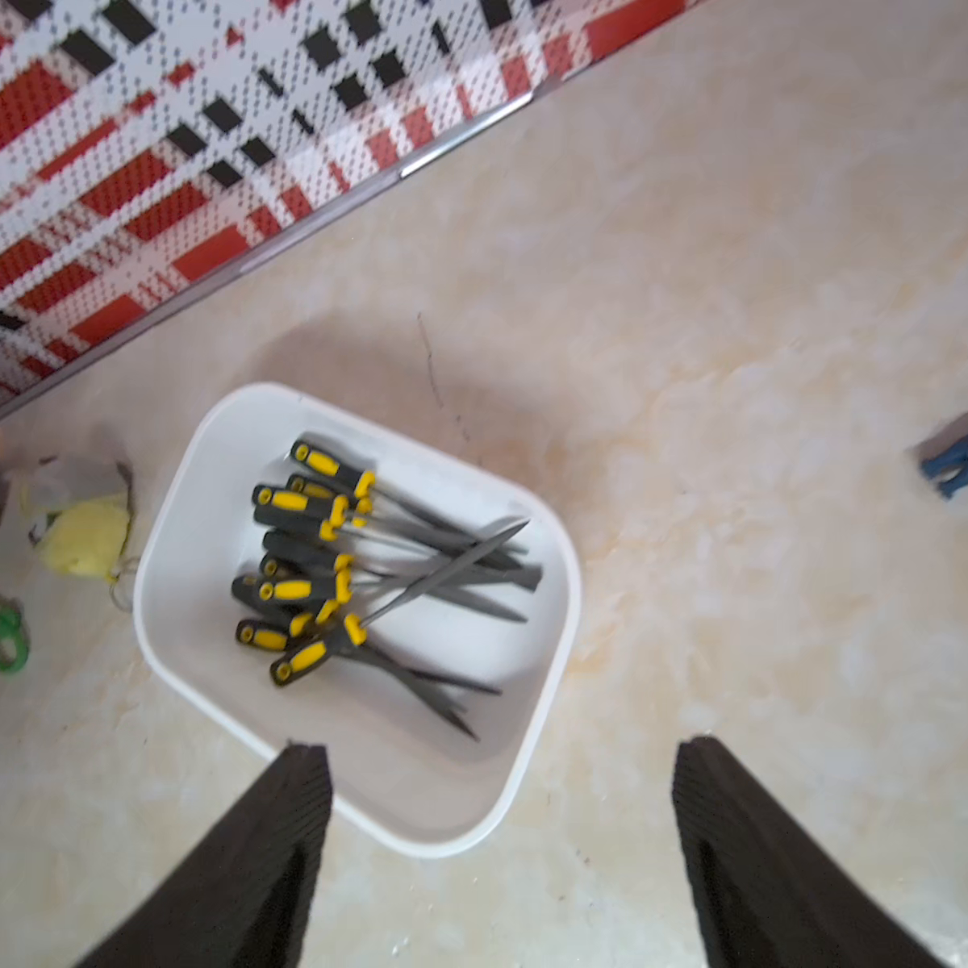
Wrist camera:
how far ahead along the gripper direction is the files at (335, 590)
approx. 20.7 centimetres
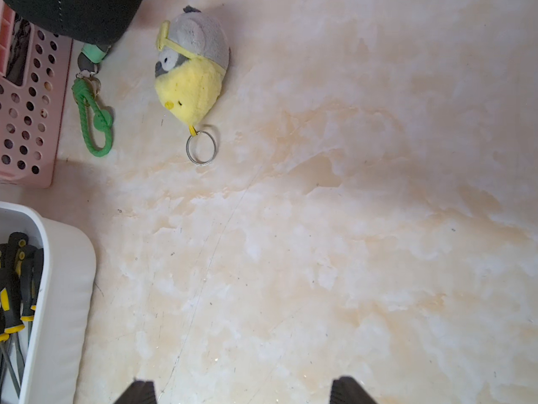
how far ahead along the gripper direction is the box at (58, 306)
approx. 13.2 centimetres
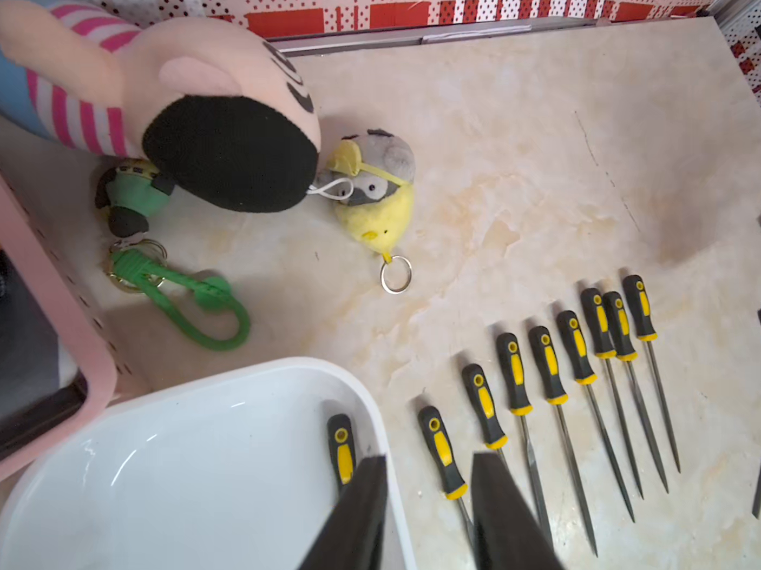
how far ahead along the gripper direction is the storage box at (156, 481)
approx. 7.7 centimetres
